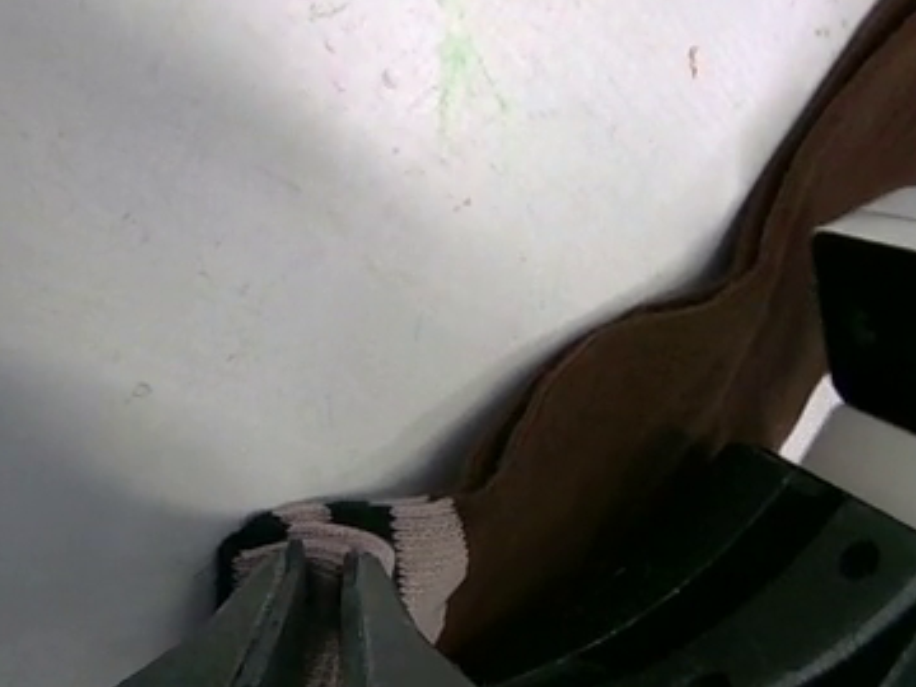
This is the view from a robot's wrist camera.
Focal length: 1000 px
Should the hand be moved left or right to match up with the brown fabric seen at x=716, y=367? right
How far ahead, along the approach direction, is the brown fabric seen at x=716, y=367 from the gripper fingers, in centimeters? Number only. 7.0
